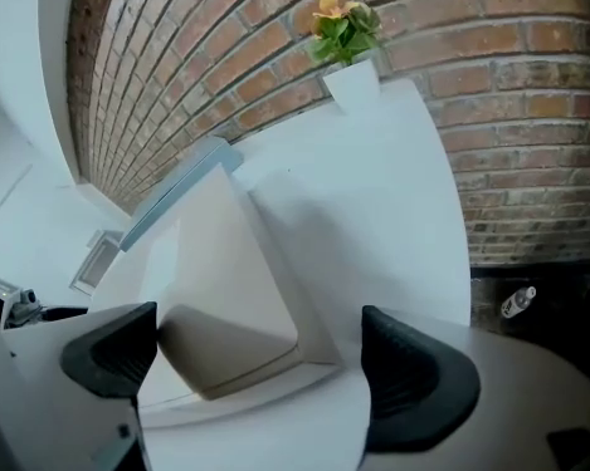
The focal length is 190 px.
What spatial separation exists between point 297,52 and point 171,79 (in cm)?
34.0

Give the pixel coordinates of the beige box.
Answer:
(223, 278)

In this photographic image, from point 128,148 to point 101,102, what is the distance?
269mm

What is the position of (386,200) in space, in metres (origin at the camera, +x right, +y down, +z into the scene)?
(0.076, -0.028, 0.153)

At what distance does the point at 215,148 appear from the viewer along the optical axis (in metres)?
0.31

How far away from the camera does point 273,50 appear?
255 mm

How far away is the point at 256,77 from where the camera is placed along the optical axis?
0.31 meters

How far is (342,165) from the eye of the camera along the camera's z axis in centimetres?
20.4

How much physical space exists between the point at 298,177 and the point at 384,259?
0.476 feet

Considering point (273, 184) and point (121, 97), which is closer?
point (273, 184)

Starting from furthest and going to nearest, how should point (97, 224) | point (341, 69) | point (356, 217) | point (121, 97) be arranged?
1. point (97, 224)
2. point (121, 97)
3. point (341, 69)
4. point (356, 217)

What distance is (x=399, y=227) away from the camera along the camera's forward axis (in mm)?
135

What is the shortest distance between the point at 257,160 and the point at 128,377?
342 mm

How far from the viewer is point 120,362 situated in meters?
0.04

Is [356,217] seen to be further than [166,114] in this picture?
No

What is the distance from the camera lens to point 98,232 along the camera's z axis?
165.9cm

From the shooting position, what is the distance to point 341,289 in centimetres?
13.1

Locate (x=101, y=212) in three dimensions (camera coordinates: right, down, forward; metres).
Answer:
(-2.520, -0.250, 1.697)
